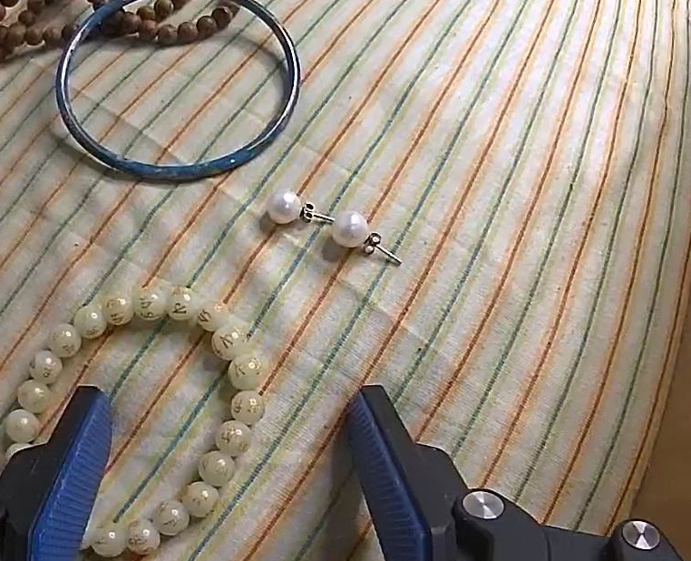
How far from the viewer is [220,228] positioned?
133mm

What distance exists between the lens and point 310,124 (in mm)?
149

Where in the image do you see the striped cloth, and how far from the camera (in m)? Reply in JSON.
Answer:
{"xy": [469, 87], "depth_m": 0.162}

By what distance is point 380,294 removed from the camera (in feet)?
0.435

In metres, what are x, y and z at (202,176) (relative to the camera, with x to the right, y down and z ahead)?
(-0.036, -0.027, 0.138)

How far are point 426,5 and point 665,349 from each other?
134 mm

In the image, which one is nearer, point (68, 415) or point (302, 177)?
point (68, 415)

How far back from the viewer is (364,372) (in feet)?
0.409

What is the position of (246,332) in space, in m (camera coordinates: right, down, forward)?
(-0.022, 0.012, 0.124)

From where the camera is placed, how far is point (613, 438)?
126mm

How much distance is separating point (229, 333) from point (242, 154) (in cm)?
4.9

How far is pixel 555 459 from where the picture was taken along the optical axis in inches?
4.81

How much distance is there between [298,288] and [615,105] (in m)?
0.129

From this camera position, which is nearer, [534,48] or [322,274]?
[322,274]

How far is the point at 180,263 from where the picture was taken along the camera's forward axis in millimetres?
129

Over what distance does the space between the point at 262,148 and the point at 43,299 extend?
6.9 cm

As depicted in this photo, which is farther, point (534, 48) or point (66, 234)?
point (534, 48)

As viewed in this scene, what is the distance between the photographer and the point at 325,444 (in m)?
0.118
